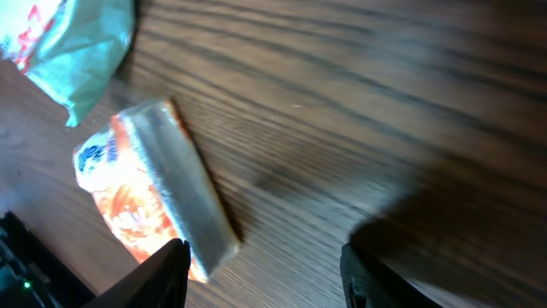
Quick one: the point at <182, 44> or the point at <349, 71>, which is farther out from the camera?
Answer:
the point at <182, 44>
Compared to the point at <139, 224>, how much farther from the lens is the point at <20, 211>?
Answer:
252 mm
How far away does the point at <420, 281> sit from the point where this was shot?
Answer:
87 mm
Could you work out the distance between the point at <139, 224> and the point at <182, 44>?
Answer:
76 mm
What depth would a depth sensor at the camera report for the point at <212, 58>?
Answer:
96 mm
